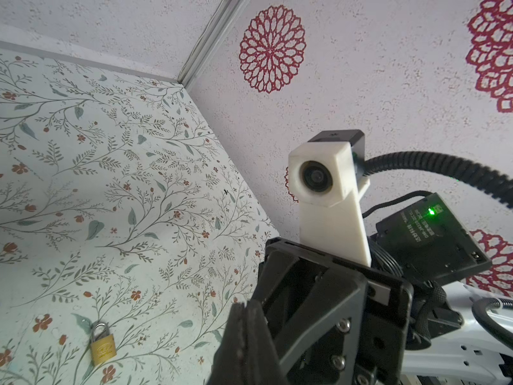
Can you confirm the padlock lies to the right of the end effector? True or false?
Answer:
false
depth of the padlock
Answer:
roughly 0.268 meters
